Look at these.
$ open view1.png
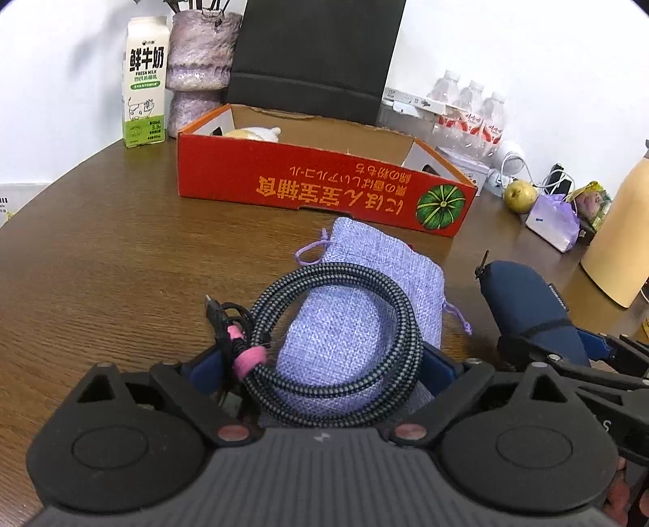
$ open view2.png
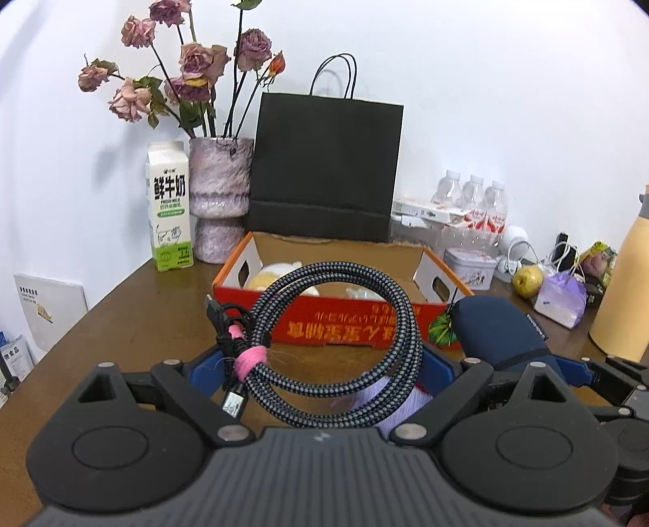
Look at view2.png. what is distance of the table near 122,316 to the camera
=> Maybe 357 millimetres.
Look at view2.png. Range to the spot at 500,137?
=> About 581 millimetres from the camera.
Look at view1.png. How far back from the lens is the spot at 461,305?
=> The spot at 461,305 sits about 246 millimetres away.
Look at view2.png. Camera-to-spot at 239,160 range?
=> It's roughly 501 millimetres from the lens.
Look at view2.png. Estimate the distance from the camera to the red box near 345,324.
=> About 346 millimetres.
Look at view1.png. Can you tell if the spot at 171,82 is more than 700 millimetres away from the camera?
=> No
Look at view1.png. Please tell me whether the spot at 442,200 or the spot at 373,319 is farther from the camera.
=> the spot at 442,200
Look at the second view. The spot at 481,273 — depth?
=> Close to 560 millimetres.
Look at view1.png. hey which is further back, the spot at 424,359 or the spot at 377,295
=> It's the spot at 377,295.
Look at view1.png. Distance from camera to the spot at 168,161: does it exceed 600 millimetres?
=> No
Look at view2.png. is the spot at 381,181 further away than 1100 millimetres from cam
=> No
